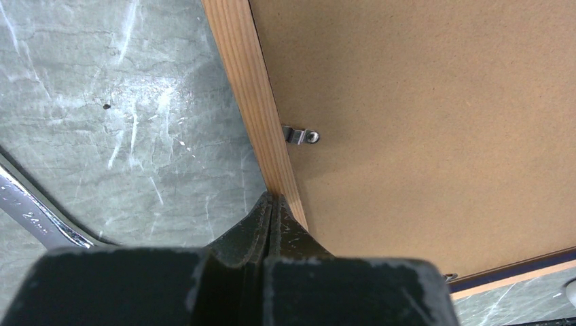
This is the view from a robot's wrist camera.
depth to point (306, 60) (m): 0.125
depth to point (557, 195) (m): 0.210
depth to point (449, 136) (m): 0.160
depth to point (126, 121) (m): 0.132
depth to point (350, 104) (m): 0.140
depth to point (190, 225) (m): 0.179
